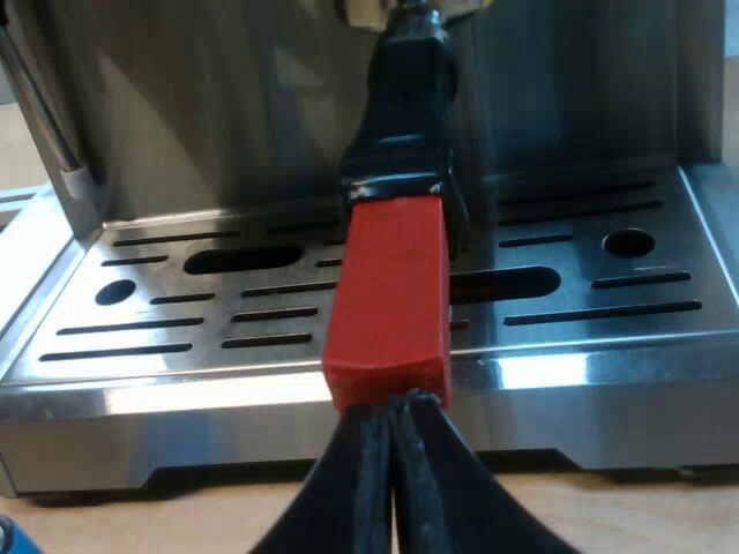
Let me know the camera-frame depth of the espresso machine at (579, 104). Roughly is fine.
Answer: Roughly 31 cm
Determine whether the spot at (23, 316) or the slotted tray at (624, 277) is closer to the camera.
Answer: The slotted tray at (624, 277)
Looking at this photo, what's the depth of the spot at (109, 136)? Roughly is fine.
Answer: Roughly 34 cm
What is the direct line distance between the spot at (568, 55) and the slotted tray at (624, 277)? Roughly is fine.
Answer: Roughly 10 cm
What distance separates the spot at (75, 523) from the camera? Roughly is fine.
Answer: Roughly 30 cm
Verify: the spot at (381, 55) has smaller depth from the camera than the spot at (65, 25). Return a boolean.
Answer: True
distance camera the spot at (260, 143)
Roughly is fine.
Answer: Roughly 33 cm
